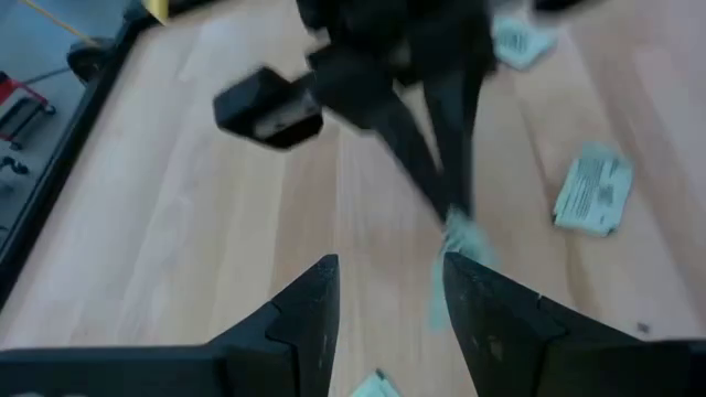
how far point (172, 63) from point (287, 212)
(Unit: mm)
About 325 millimetres apart.
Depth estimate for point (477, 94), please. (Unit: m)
It's roughly 0.165 metres from the lens.
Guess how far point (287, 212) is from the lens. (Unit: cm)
Close to 28.0 centimetres.
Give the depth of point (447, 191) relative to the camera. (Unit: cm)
Approximately 13.7 centimetres.
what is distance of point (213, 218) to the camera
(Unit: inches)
Looks like 12.0 inches.
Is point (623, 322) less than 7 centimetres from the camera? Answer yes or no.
No.
